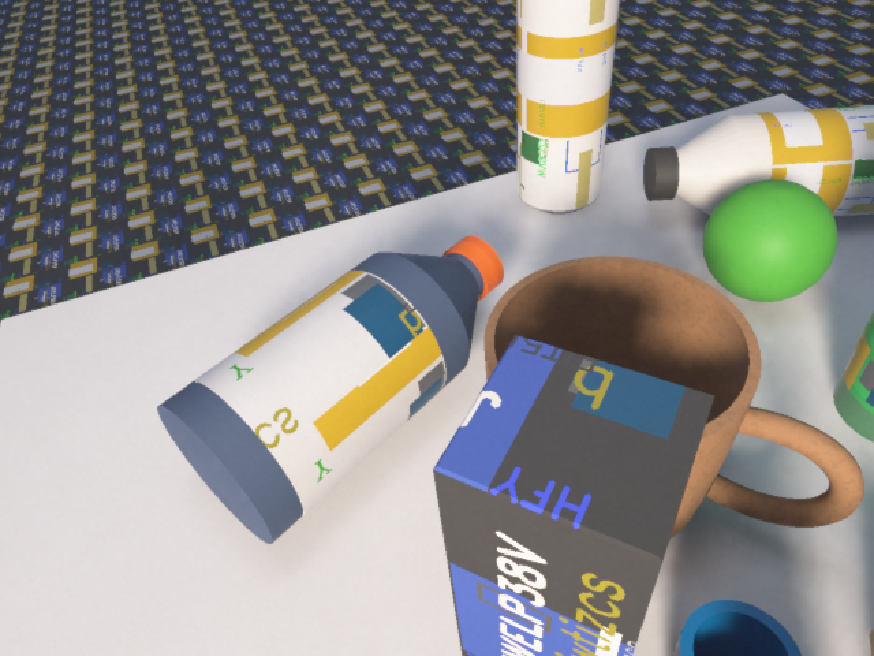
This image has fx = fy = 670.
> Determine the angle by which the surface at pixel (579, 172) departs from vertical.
0°.
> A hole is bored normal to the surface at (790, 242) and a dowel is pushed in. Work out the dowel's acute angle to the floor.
37°.
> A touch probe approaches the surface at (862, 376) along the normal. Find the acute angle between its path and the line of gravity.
90°.
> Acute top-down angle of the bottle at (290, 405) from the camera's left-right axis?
48°.
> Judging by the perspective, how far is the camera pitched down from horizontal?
44°.
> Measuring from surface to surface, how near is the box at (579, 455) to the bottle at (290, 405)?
6.2 centimeters.
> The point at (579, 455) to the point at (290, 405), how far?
12.7 centimeters.
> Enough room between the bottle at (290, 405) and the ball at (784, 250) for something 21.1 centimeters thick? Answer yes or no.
No.
